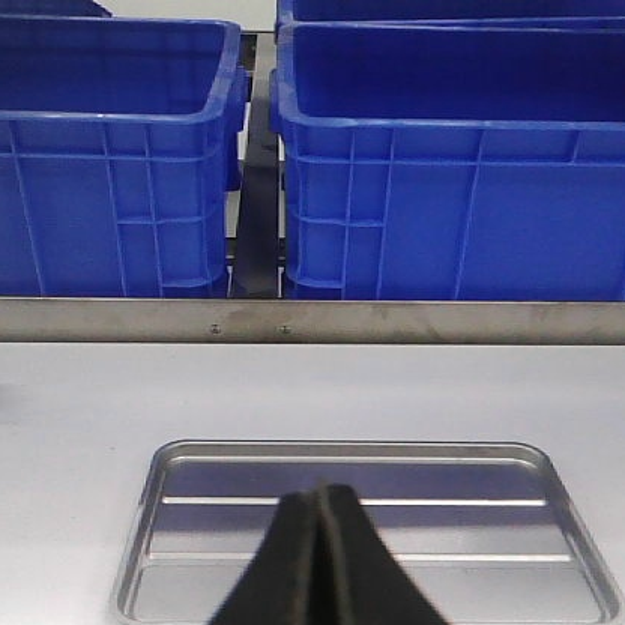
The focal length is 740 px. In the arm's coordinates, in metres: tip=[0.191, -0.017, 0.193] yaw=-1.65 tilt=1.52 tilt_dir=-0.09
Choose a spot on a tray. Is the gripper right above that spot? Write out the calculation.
Tray: at (475, 580)
Where the gripper would land: below the picture
Gap right in the picture ≈ 0.084 m
Gap up in the picture ≈ 0.194 m
Picture right, in the arm's axes = (cos(yaw), sin(yaw)) = (cos(-1.65), sin(-1.65)) = (-0.079, -0.997)
Picture up, in the arm's axes = (-sin(yaw), cos(yaw)) = (0.997, -0.079)
Move = gap right · picture right + gap up · picture up = 0.084 · (-0.079, -0.997) + 0.194 · (0.997, -0.079) = (0.187, -0.099) m
Target = tip + move = (0.191, -0.017) + (0.187, -0.099) = (0.378, -0.116) m
Length of the move = √(0.187² + (-0.099)²) = 0.212 m
Lined up (within 0.02 m)? 0.212 ≥ 0.02, so no
